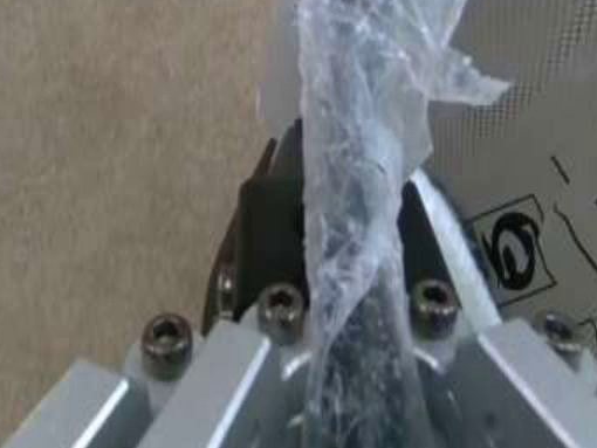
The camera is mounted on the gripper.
From the viewpoint of this photo, the point at (137, 273) is 39.0 cm away.
Comparing the point at (193, 54) with the point at (533, 77), the object at greater depth is the point at (193, 54).
Between the point at (266, 232) and the point at (38, 13), the distance is 39.7 cm.
From the camera's viewpoint, the closer of the point at (38, 13) and the point at (445, 380) is the point at (445, 380).
The actual distance between the point at (193, 54) and the point at (561, 385) is close to 41.0 cm.
The estimated depth of the point at (561, 385) from the camera is 8.0 cm.
The point at (266, 232) has a depth from the camera of 11.2 cm.
The distance of the point at (445, 380) from the point at (533, 77) is about 16.5 cm.
